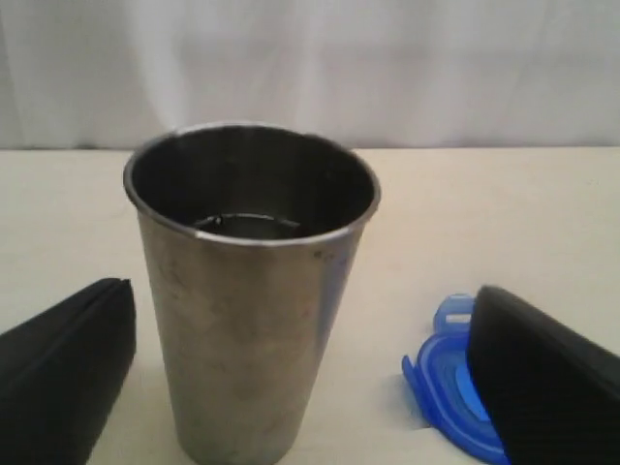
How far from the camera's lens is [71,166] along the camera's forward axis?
0.450 meters

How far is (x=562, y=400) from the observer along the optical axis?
0.076 m

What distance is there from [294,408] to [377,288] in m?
0.154

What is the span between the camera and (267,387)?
18.3 centimetres

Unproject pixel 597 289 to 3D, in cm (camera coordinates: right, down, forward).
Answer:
(22.8, 6.2, 38.0)

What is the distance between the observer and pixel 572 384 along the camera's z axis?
0.243ft

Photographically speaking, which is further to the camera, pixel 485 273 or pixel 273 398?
pixel 485 273

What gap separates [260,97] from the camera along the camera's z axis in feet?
1.610

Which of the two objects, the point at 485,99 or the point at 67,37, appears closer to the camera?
the point at 67,37

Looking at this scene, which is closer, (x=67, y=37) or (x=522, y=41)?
(x=67, y=37)

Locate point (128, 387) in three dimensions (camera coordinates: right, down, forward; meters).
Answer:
(-0.096, 0.095, 0.257)

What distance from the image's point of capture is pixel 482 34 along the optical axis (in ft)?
1.687

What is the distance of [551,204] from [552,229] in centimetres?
5.1

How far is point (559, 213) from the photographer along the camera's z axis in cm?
47.9

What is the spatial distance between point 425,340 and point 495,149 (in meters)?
0.368

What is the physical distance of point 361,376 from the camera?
0.920ft

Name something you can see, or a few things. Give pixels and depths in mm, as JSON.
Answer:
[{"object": "steel cup", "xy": [237, 339], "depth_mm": 161}]

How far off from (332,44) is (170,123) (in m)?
0.182
